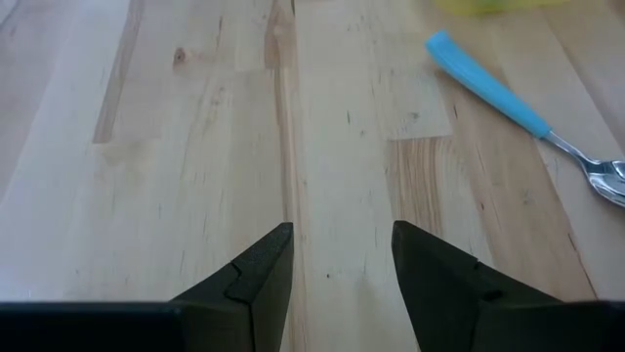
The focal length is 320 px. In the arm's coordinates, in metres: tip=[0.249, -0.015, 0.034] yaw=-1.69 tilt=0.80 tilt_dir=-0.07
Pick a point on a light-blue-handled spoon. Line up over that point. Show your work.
Light-blue-handled spoon: pixel (604, 171)
Where the gripper would land: (342, 263)
Offset right in the picture ≈ 0.136 m
Offset up in the picture ≈ 0.042 m
Picture right, in the arm's axes = (cos(yaw), sin(yaw)) = (cos(-1.69), sin(-1.69)) = (-0.119, -0.993)
Picture up, in the arm's axes = (-sin(yaw), cos(yaw)) = (0.993, -0.119)
Move = offset right × picture right + offset up × picture up = 0.136 × (-0.119, -0.993) + 0.042 × (0.993, -0.119) = (0.026, -0.140) m
Goal = tip + move = (0.249, -0.015) + (0.026, -0.140) = (0.275, -0.155) m
Length of the move = √(0.026² + (-0.140)²) = 0.142 m
Lined up to begin with (within 0.02 m)? 0.142 ≥ 0.02, so no
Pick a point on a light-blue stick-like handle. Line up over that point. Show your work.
Light-blue stick-like handle: pixel (456, 63)
Where the gripper would land: (342, 263)
Offset right in the picture ≈ 0.074 m
Offset up in the picture ≈ 0.116 m
Picture right, in the arm's axes = (cos(yaw), sin(yaw)) = (cos(-1.69), sin(-1.69)) = (-0.119, -0.993)
Picture up, in the arm's axes = (-sin(yaw), cos(yaw)) = (0.993, -0.119)
Move = offset right × picture right + offset up × picture up = 0.074 × (-0.119, -0.993) + 0.116 × (0.993, -0.119) = (0.106, -0.087) m
Goal = tip + move = (0.249, -0.015) + (0.106, -0.087) = (0.355, -0.102) m
Length of the move = √(0.106² + (-0.087)²) = 0.137 m
Lined up to begin with (within 0.02 m)? 0.137 ≥ 0.02, so no
